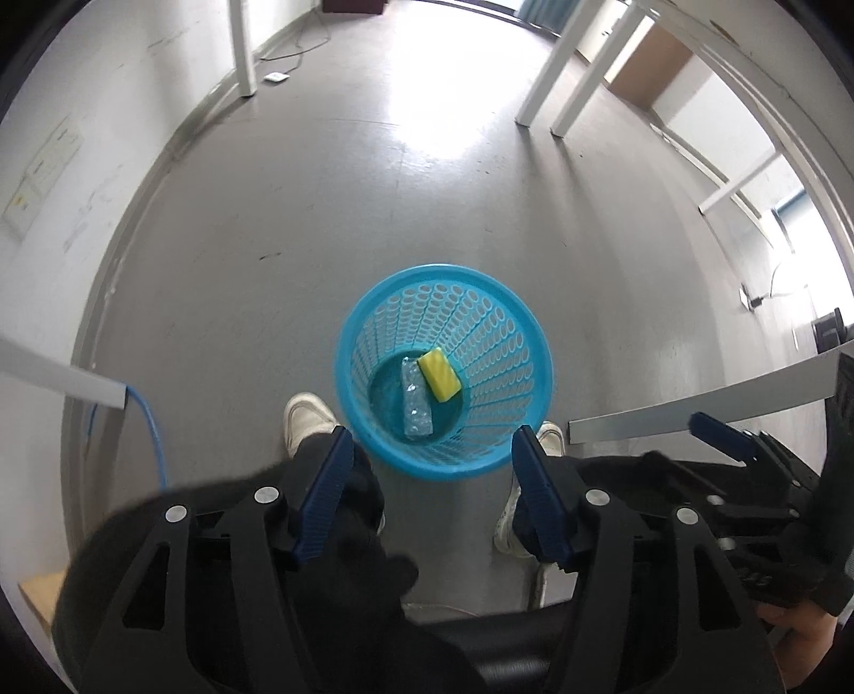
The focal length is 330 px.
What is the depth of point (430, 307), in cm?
47.3
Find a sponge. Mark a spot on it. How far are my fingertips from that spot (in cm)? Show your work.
Where the fingertips would meet: at (428, 439), depth ≈ 13.1 cm
Sponge: at (439, 375), depth ≈ 57.6 cm
Ahead = object depth - fingertip depth = 57.6 - 13.1 = 44.5 cm
Right of the fingertips ≈ 1.7 cm
Down from the fingertips ≈ 0.2 cm
Straight-line distance = √(ahead² + right² + down²) = √(44.5² + 1.7² + 0.2²) = 44.5 cm
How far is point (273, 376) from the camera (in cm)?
54.0
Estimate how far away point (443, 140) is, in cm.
80.3
